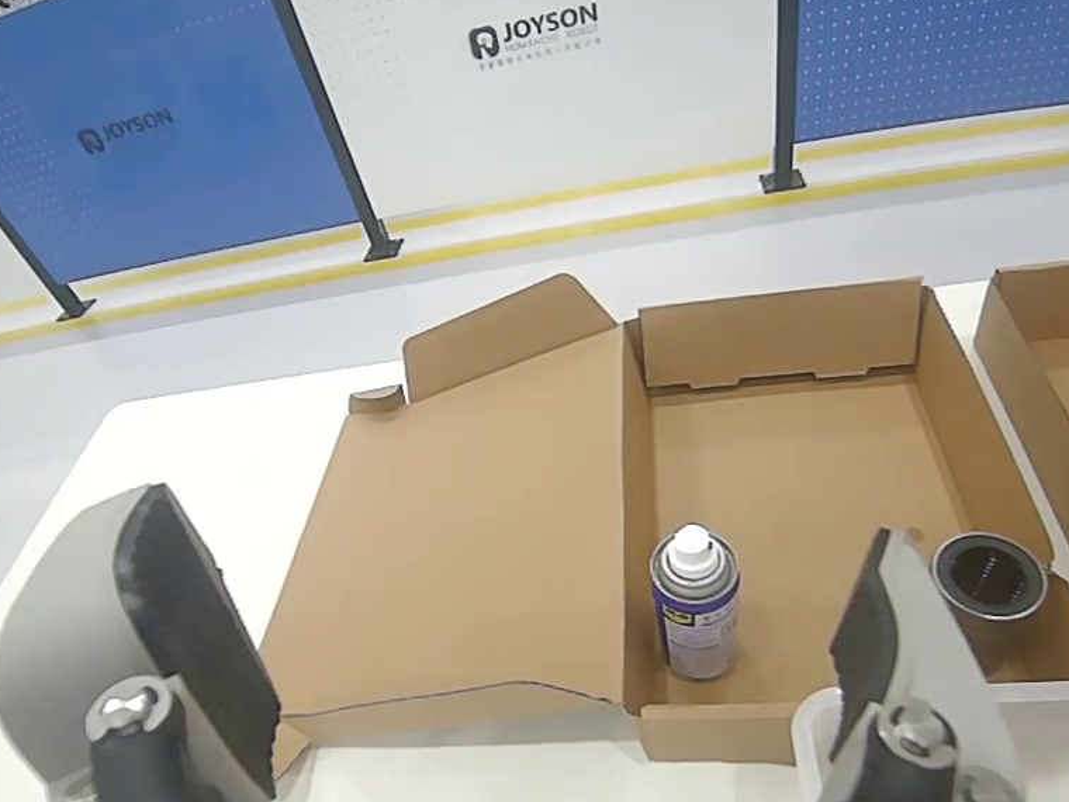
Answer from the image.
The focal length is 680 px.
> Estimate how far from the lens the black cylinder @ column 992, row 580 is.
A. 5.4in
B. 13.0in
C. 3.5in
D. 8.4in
B. 13.0in
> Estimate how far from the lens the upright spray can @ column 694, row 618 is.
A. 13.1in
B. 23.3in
A. 13.1in
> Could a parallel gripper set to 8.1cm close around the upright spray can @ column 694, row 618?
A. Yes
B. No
A. Yes
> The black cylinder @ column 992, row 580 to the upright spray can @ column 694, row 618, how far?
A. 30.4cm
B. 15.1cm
B. 15.1cm
